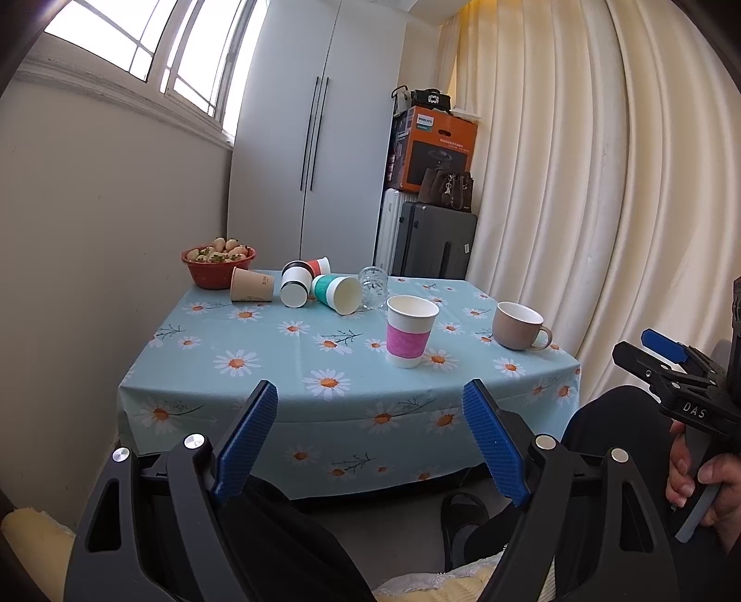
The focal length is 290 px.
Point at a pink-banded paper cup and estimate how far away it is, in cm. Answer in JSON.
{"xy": [412, 316], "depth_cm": 36.7}
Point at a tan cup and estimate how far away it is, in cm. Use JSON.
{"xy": [248, 285], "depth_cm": 51.6}
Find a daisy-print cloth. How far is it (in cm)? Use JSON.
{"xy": [359, 423], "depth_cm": 35.6}
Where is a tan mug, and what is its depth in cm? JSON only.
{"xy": [518, 324], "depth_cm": 46.9}
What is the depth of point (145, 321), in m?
0.726
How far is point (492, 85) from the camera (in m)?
1.213
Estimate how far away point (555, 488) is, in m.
0.051
